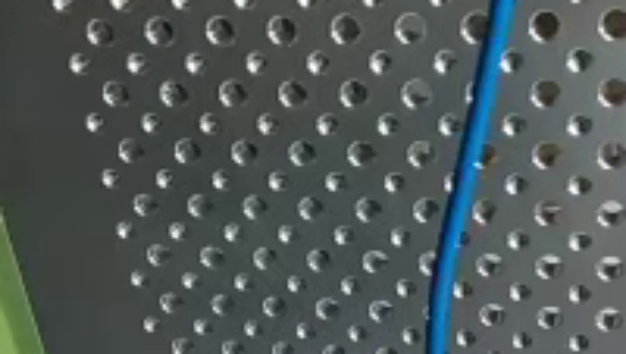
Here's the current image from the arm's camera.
[INFO] line length the surface at (154, 180) to the surface at (67, 170) (inches): 1.2
[INFO] the surface at (32, 101) depth (from camera) (inches): 13.1
[INFO] closer to viewer the surface at (154, 180) vs the surface at (458, 48): surface at (458, 48)
